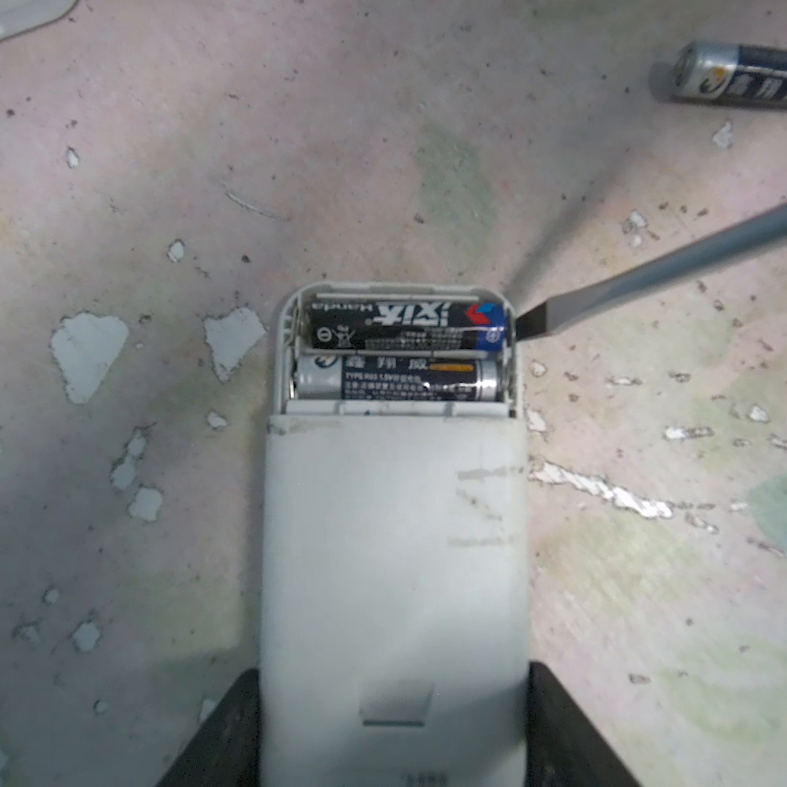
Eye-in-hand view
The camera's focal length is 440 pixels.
how long is the black battery @ <378, 326>

Roughly 43 millimetres

I'm about to grab the black battery @ <378, 326>. How wide is it?

Roughly 10 millimetres

